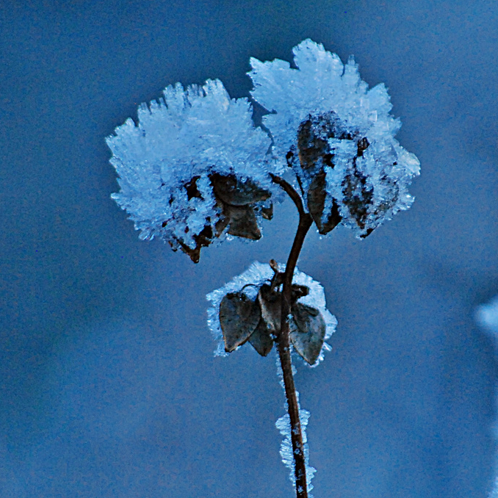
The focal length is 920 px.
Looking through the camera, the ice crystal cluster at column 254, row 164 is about 4 in away.
